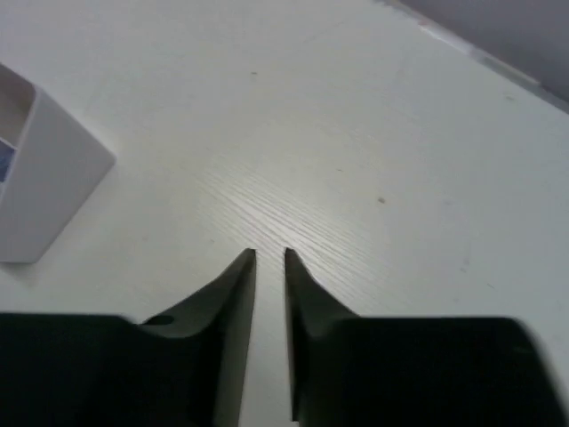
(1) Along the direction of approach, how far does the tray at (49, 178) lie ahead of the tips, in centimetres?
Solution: 14 centimetres
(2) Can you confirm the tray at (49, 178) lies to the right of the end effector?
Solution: No
